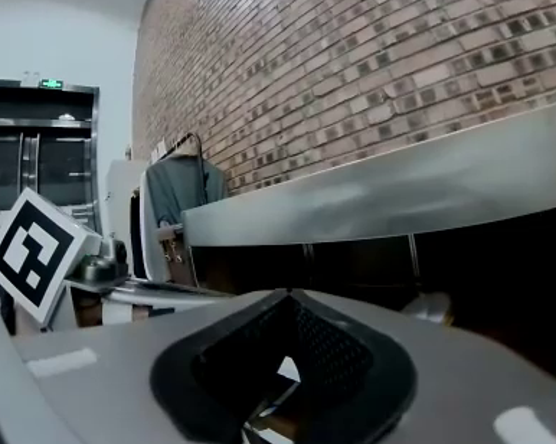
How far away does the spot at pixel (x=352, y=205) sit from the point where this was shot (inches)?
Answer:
8.4
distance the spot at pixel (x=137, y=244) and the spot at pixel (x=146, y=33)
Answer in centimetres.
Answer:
332.0
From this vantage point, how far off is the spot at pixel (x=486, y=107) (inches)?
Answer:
15.5
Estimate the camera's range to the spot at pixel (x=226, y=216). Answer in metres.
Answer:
0.363
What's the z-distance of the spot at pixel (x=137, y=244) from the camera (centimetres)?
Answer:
140.4
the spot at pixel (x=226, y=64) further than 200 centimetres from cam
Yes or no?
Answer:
no
